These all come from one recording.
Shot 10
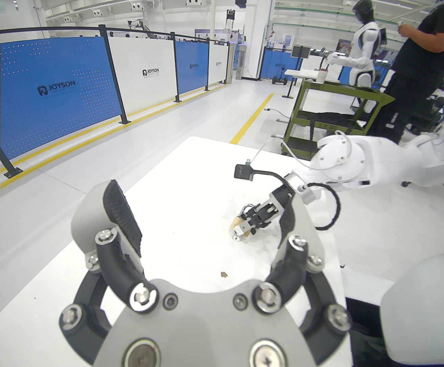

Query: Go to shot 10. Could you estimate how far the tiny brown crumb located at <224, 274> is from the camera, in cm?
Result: Around 34 centimeters.
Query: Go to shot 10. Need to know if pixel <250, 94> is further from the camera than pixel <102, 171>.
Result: Yes
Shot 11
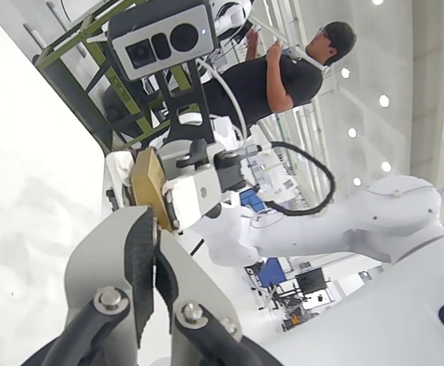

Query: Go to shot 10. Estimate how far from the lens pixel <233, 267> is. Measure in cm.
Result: Close to 35 centimeters.
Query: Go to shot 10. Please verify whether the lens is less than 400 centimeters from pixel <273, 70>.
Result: No
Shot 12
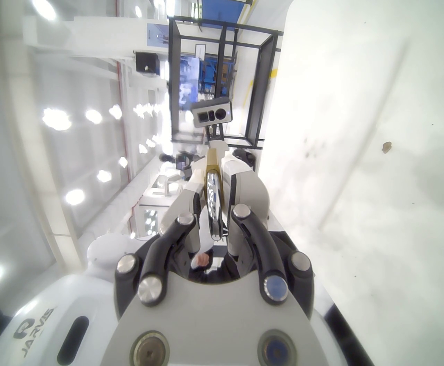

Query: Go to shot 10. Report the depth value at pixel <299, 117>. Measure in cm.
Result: Looks like 161 centimeters.
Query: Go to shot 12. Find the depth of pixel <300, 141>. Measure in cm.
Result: Its depth is about 38 centimeters.
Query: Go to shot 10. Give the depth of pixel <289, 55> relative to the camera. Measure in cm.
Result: Its depth is about 460 centimeters.
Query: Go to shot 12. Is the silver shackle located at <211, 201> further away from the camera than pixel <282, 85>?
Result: No
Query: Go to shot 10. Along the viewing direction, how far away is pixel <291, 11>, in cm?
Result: Its depth is about 420 centimeters.
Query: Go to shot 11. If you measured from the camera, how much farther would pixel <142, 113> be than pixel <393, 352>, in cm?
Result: Roughly 151 centimeters.
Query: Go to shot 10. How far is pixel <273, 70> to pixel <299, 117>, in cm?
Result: Best guess: 459 centimeters.
